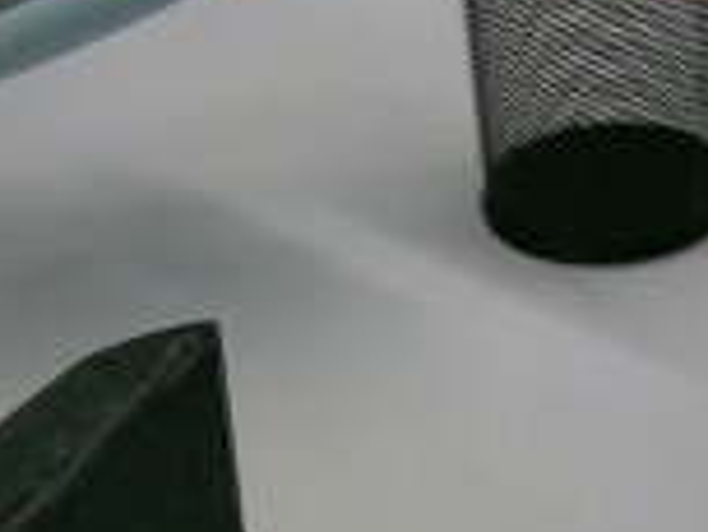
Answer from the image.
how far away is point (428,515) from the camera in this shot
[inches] Estimated at 8.7 inches.
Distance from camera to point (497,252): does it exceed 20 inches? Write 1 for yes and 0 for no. 0
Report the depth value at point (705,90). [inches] I'd estimate 10.3 inches.
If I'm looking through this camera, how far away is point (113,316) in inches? That's 12.2 inches.
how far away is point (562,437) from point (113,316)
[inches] Around 5.6 inches.
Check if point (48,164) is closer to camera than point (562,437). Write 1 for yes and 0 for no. 0
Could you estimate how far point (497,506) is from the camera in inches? Point (497,506) sits about 8.6 inches away.
